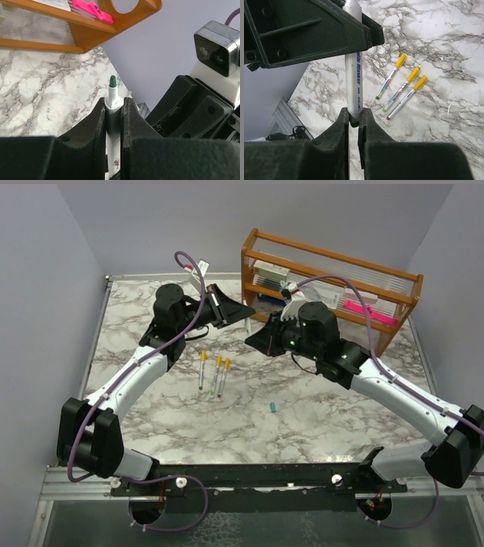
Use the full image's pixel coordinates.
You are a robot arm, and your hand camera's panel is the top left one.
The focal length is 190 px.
Measured from the fingertips, the white pen at (113, 99) is 3.0 cm away.
